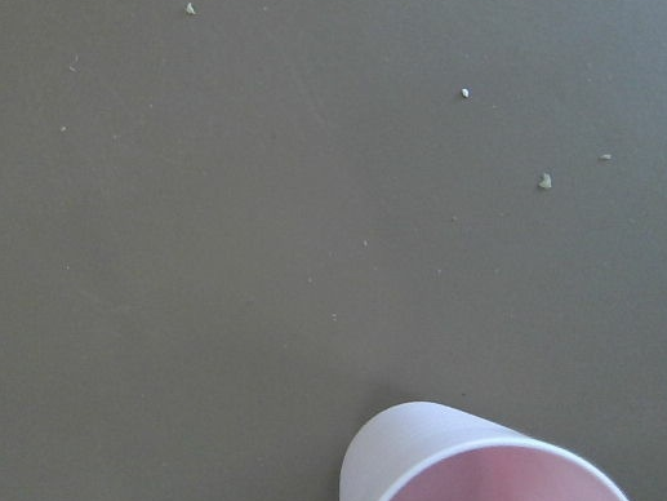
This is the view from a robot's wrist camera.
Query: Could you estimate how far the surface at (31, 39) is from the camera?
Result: ~22.4 cm
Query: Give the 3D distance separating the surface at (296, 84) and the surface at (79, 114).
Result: ~8.4 cm
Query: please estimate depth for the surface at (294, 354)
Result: ~22.7 cm
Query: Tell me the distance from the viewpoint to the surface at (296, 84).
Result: ~23.6 cm
